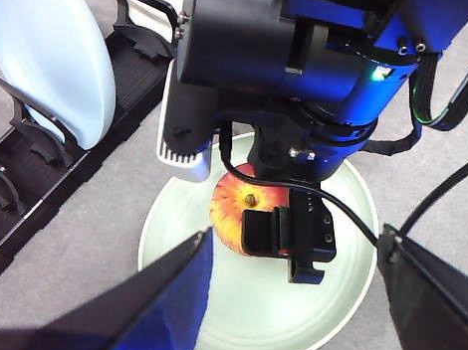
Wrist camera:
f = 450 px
To slide the rack at (32,180) to the nearest side edge of the photo, which way should it move, left or right?
left

To slip past the rack at (32,180) without contact, should the gripper travel along the left or right part of the frame?
right

